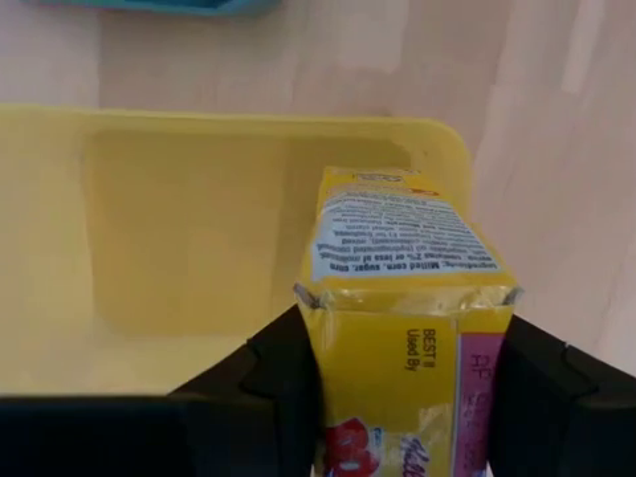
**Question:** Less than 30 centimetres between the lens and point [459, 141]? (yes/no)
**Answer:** yes

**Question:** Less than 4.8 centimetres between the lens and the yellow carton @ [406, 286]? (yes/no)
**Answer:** no

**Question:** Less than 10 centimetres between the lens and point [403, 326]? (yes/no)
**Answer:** yes

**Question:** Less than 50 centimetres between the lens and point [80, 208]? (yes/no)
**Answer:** yes

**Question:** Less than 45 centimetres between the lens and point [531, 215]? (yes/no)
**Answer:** yes

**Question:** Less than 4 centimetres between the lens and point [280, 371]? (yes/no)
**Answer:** no

